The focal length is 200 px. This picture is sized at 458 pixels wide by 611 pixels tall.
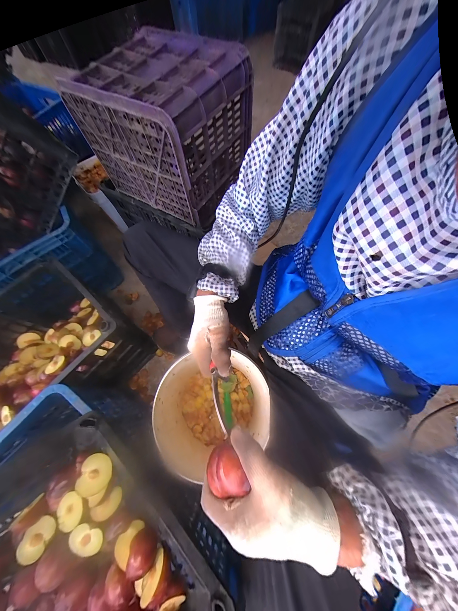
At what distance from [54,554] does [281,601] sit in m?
0.37

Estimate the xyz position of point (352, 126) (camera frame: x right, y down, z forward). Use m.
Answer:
(0.104, -0.151, 0.165)

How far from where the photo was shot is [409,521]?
0.17 metres

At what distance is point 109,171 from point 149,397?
29.24 inches

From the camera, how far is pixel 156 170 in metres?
0.49

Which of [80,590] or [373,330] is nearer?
[373,330]

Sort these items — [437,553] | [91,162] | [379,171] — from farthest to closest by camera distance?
[91,162] > [437,553] > [379,171]

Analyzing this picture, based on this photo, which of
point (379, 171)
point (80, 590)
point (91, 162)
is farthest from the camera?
point (91, 162)

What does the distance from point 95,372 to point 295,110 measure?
665 mm

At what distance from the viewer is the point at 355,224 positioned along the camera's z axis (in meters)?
0.13

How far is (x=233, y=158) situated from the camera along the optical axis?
616 millimetres

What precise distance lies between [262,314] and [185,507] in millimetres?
438

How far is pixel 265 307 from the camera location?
39.0 cm

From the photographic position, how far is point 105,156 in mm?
558

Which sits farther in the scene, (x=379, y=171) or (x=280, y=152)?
(x=280, y=152)

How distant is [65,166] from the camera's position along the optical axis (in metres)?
0.55

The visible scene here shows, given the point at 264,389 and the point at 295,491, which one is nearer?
the point at 295,491

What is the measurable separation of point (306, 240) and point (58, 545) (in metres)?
0.63

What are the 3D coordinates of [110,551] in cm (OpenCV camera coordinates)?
(-22.3, 46.3, 36.7)

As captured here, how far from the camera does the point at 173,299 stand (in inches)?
20.51

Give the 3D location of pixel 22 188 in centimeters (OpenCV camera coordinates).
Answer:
(-55.3, -31.3, 52.3)

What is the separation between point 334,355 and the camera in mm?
284

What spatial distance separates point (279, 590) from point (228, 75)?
0.91m
